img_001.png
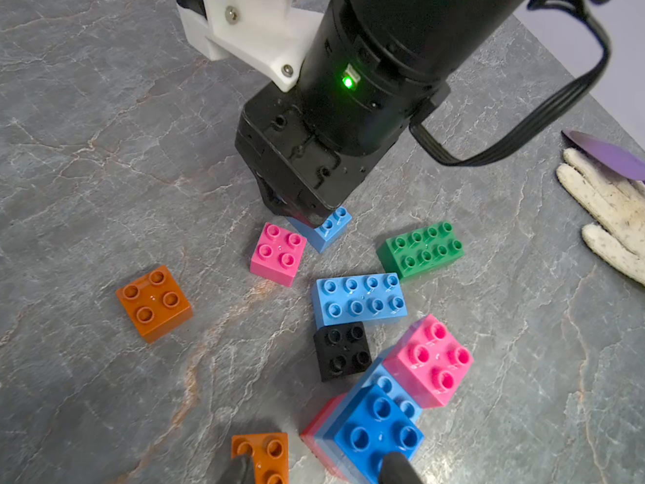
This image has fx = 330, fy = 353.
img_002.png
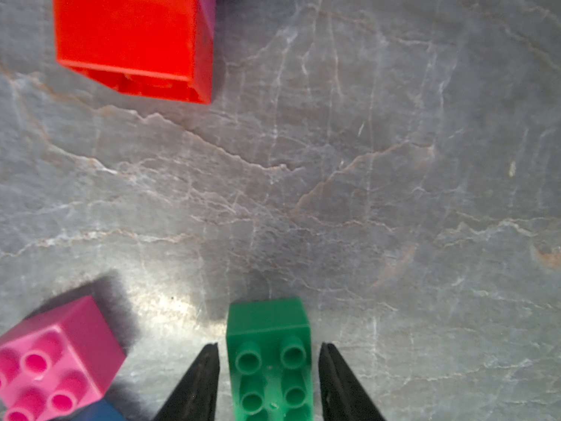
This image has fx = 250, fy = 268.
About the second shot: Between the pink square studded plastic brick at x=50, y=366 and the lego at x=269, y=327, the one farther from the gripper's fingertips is the pink square studded plastic brick.
